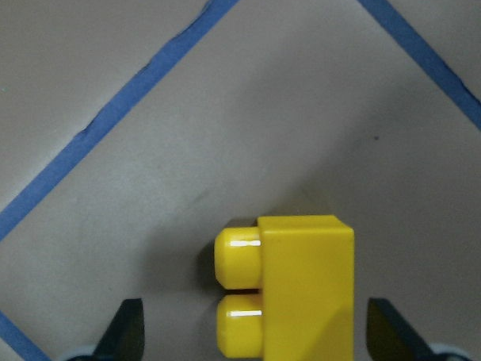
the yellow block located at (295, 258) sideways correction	1.4 cm to the right
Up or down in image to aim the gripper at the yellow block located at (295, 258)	Up
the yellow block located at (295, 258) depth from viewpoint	14.8 cm
